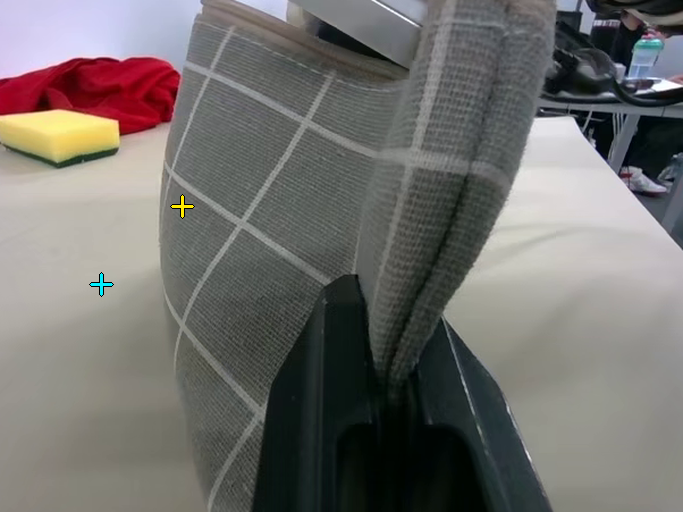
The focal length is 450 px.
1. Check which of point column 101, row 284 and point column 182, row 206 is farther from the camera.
Point column 101, row 284
